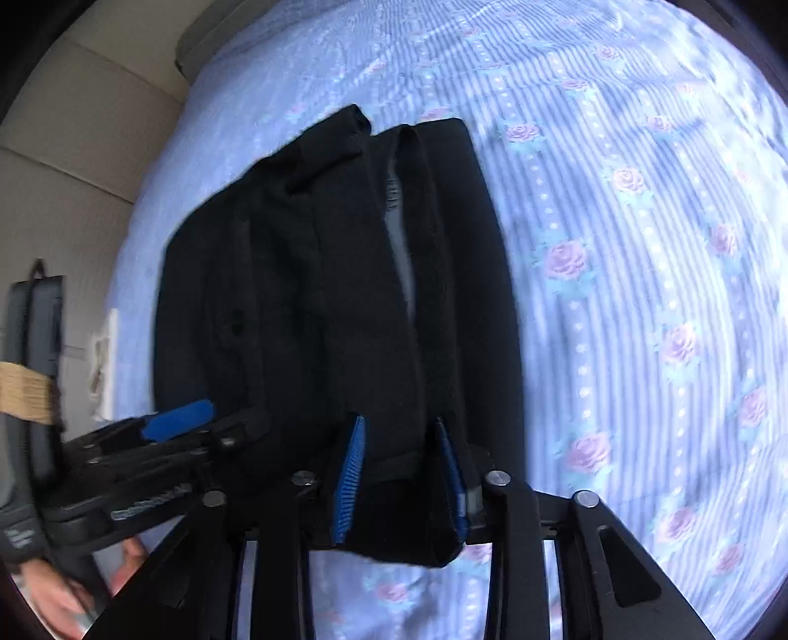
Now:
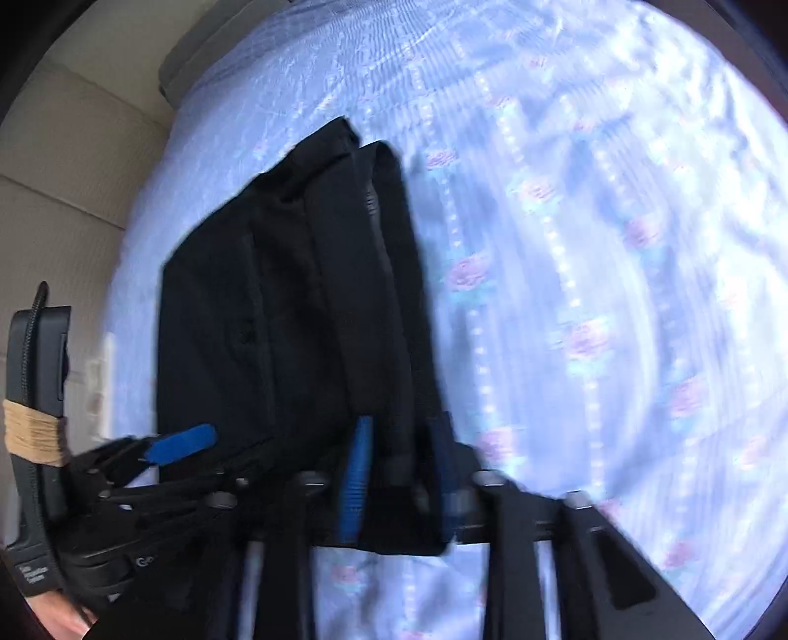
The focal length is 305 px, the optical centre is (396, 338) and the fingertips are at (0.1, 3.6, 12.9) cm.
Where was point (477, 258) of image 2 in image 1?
[576, 244]
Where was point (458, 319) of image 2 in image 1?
[556, 311]
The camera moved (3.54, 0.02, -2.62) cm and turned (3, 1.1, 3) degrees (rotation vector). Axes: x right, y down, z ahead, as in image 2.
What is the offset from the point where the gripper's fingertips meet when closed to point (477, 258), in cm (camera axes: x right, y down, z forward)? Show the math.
In image 1: (576, 244)
Lens distortion: too large to triangulate
Estimated depth ≈ 14.5 cm
Right of the camera ≈ 4.1 cm
Down from the camera ≈ -4.0 cm
Offset = (right, down, depth) − fingertips = (4.1, -4.0, 14.5) − (0.1, 3.6, 12.9) = (4.0, -7.6, 1.6) cm
Would closing now pinch that exact spot? no
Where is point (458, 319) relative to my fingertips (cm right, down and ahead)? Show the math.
In image 1: (556, 311)
Lens distortion: too large to triangulate
Estimated depth ≈ 14.4 cm
Right of the camera = (x − centre x) × depth / focal length = (458 − 396) × 14.4 / 305 = 2.9 cm
Down from the camera = (y − centre y) × depth / focal length = (319 − 338) × 14.4 / 305 = -0.9 cm
Offset = (right, down, depth) − fingertips = (2.9, -0.9, 14.4) − (0.1, 3.6, 12.9) = (2.8, -4.5, 1.5) cm
Would closing now pinch that exact spot? no
